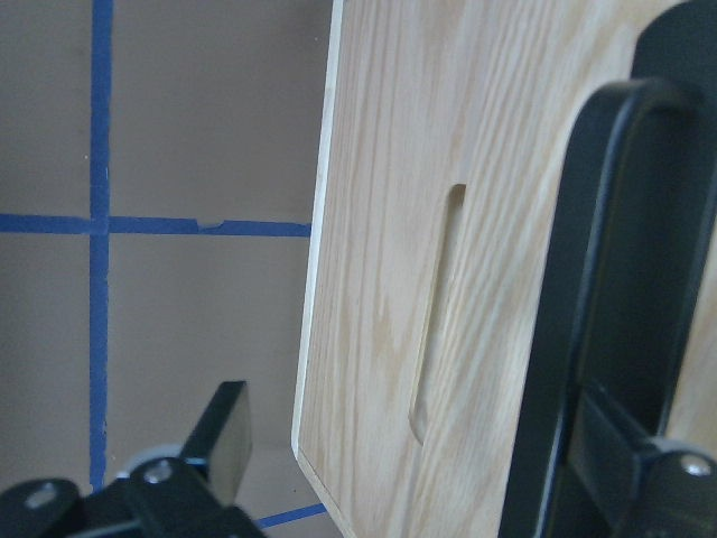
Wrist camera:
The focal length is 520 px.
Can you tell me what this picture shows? Black gripper fingers are near a light wooden board that has a narrow slot cut in it and a long black object on it, with a grey-brown surface marked with blue lines beside it.
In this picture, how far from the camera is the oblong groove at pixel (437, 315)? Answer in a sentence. The oblong groove at pixel (437, 315) appears at a camera distance of 23.8 centimeters.
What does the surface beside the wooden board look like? It is a plain grey-brown surface crossed by blue tape-like lines.
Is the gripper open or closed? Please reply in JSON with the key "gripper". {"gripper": "open"}
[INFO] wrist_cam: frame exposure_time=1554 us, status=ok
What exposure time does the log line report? The log line reports an exposure time of 1554 us.
